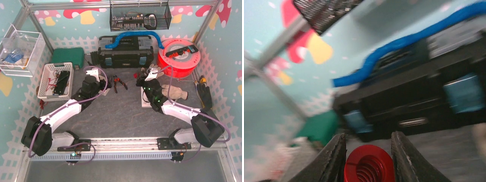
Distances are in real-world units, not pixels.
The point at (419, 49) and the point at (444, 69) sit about 97 mm from each other.
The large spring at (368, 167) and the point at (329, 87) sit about 597 mm from each other.
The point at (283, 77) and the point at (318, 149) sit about 381 mm from each other.
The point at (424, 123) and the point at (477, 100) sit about 121 mm from each other.
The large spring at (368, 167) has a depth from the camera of 88 mm.
